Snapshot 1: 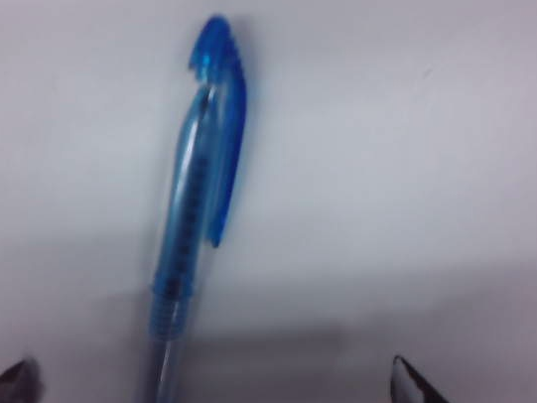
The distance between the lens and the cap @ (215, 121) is 109 millimeters.
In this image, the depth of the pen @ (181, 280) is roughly 121 millimeters.
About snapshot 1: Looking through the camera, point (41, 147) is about 125 millimeters away.
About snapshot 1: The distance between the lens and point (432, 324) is 130 millimeters.
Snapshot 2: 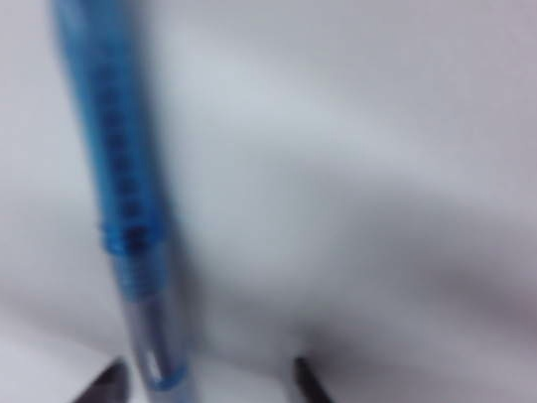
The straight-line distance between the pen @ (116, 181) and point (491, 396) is 92 millimeters.
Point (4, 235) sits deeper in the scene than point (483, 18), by 35 millimeters.
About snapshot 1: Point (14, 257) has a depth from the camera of 133 millimeters.
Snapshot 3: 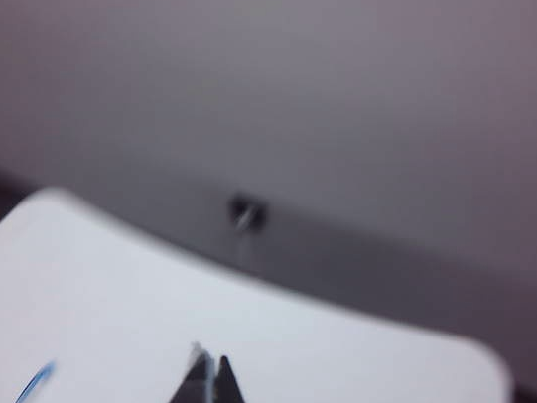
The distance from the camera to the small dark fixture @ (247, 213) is 1128 millimeters.
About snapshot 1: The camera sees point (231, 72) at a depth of 107 millimeters.
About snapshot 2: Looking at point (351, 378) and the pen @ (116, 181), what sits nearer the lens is the pen @ (116, 181).
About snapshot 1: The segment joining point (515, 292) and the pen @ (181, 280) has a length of 91 millimeters.
